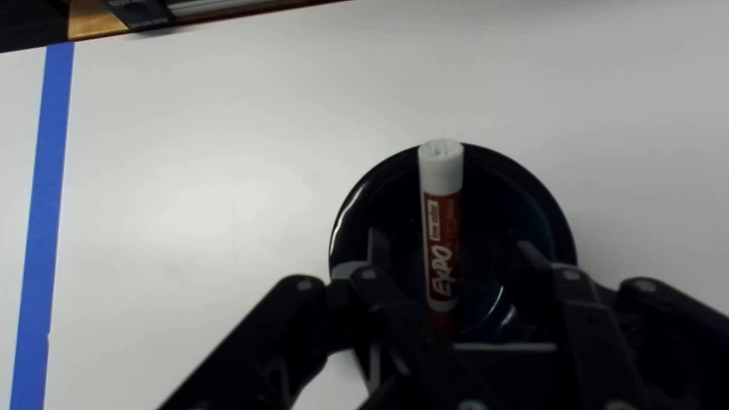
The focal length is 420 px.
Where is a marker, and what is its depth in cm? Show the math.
Position in the image: (441, 228)
Endpoints: (422, 237), (460, 237)
Span in pixels = 460 - 422 = 38 px
True span ≈ 1.7 cm
Distance = focal length * true span / span in pixels = 420 * 1.7 / 38 = 18.8 cm
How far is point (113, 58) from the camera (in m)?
0.321
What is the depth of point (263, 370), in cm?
8.7
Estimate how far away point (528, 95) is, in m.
0.279
